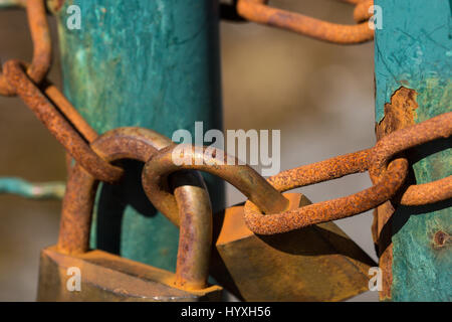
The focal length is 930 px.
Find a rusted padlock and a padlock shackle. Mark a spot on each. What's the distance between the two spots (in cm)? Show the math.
Rusted padlock: pixel (267, 255), depth ~ 24.9 cm
Padlock shackle: pixel (184, 208), depth ~ 24.9 cm
Difference across the image ~ 2.6 cm
Depth difference = 24.9 - 24.9 = 0.0 cm
Distance = sqrt(difference across the image**2 + depth difference**2) = sqrt(2.6**2 + 0.0**2) = 2.6 cm
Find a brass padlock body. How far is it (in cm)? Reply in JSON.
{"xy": [111, 280], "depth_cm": 26.2}
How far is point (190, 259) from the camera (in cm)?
25.1
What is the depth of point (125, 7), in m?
0.26
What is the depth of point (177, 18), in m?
0.27
